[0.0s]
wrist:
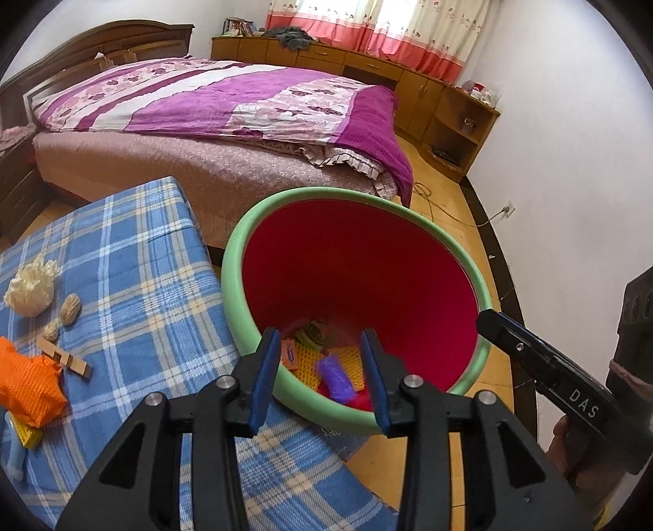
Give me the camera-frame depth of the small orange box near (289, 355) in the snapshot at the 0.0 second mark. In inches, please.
About 13.3 inches
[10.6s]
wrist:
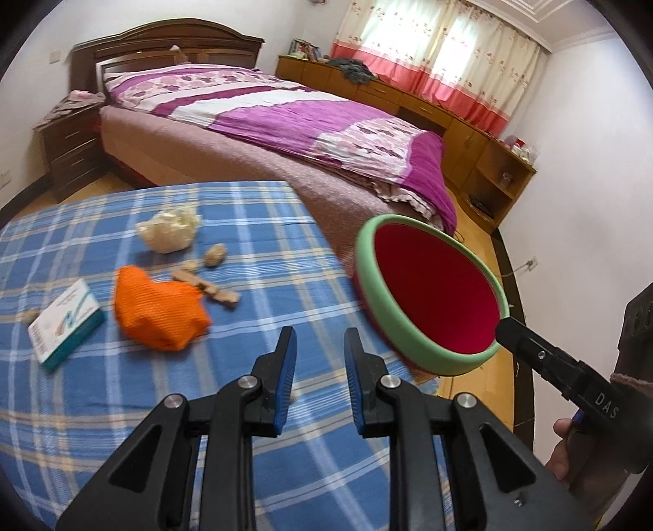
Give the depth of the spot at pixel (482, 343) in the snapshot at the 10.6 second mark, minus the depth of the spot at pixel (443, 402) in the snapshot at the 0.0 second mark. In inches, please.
8.8 inches
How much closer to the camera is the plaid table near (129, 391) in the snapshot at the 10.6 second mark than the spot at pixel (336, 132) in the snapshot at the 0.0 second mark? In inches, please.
15.0 inches
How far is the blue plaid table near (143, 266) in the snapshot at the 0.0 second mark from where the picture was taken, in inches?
About 7.6 inches
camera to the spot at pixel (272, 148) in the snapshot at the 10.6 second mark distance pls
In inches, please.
About 28.6 inches
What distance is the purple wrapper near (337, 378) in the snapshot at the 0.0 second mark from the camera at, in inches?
About 12.8 inches
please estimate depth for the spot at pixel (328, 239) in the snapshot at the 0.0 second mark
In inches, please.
About 11.9 inches
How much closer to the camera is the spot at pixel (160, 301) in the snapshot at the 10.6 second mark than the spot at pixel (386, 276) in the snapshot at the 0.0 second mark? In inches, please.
6.7 inches
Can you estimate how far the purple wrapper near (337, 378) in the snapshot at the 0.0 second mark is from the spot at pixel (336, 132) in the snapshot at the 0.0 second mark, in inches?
About 20.0 inches
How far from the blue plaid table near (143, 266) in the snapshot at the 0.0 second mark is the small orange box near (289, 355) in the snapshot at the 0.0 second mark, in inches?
About 8.9 inches
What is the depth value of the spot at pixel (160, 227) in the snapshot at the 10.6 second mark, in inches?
About 8.3 inches
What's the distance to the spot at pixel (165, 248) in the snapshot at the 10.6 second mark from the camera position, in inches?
About 9.0 inches
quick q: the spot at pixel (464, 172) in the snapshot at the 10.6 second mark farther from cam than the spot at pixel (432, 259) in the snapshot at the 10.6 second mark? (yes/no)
Yes
